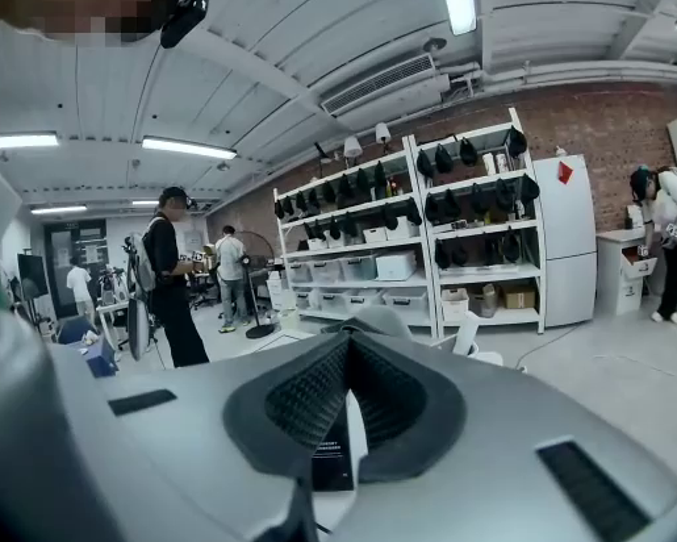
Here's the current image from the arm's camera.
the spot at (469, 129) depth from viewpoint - 5.8 feet.
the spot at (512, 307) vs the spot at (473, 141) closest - The spot at (473, 141).
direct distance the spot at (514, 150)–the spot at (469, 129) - 3.3 feet.
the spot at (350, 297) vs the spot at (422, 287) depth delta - 1.3 feet.
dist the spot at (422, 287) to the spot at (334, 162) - 7.8 feet.
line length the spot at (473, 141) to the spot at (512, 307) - 5.8 feet.
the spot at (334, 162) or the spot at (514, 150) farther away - The spot at (334, 162).
